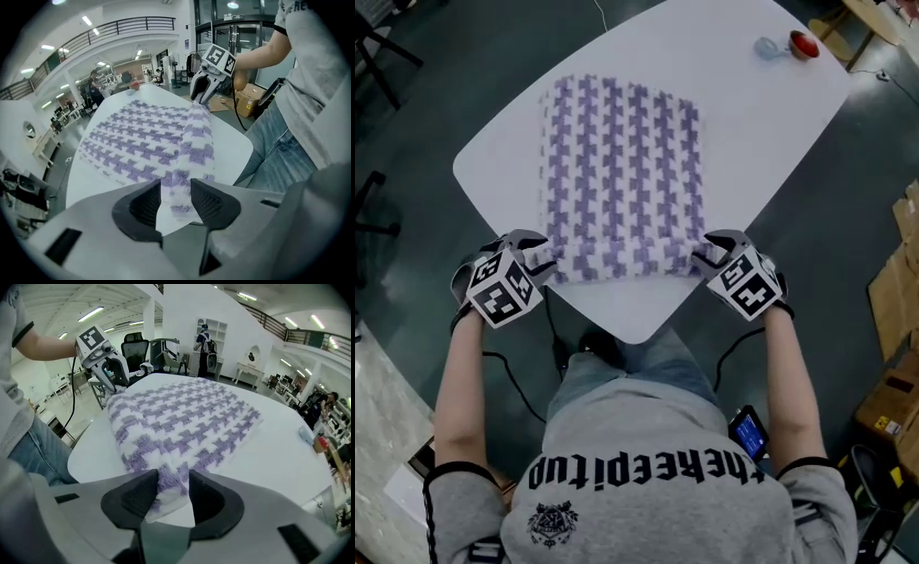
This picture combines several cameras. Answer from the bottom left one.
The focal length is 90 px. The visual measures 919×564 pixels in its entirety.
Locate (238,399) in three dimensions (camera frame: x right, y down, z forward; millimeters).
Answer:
(241, -95, 316)

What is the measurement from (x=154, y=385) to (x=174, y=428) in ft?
0.854

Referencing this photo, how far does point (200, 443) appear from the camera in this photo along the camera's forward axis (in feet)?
0.638

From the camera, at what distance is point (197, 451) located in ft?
0.596

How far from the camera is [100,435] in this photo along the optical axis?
19.4cm

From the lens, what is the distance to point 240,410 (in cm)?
27.5

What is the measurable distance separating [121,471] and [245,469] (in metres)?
0.242

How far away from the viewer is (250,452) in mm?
179

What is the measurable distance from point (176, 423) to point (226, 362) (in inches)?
199.52

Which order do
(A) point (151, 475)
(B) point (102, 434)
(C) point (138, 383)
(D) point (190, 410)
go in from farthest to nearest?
(C) point (138, 383)
(D) point (190, 410)
(B) point (102, 434)
(A) point (151, 475)

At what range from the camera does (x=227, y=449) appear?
0.185 meters

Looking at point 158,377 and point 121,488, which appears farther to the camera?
point 158,377

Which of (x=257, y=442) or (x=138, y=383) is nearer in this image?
(x=257, y=442)

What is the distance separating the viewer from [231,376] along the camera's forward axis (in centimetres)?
390.2

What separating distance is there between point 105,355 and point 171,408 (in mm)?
247

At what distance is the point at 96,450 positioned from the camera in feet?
0.544

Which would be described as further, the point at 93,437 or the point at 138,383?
the point at 138,383

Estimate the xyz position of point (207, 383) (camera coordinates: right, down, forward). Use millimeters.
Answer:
(156, -195, 422)

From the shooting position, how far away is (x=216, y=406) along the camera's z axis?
0.959ft

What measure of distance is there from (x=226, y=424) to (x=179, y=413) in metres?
0.130

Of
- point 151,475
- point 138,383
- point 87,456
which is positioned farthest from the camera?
point 138,383

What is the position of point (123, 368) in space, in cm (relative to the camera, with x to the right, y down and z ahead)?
(-15.7, -17.4, 23.8)

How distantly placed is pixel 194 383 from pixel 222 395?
0.141 meters
